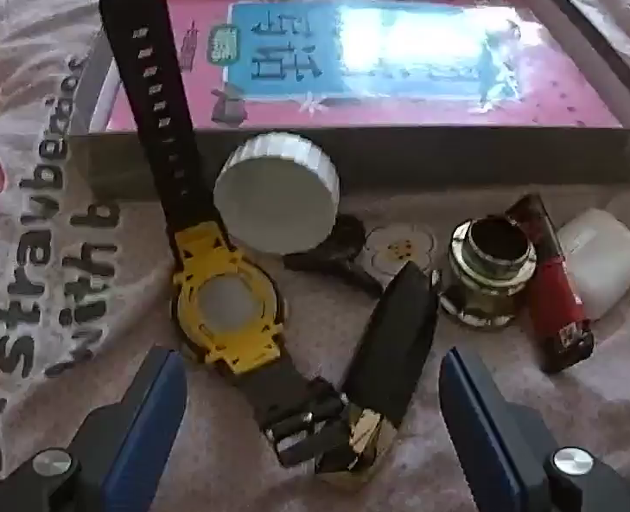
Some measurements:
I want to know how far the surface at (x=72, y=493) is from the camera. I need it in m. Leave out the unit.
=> 0.071
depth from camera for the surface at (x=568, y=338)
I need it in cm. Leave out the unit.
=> 18.6
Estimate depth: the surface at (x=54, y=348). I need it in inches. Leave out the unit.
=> 7.1
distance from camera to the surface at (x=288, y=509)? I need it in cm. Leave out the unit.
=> 16.4
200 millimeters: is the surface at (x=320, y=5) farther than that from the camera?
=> yes
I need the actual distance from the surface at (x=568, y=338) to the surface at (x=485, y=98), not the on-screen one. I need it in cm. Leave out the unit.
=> 15.2
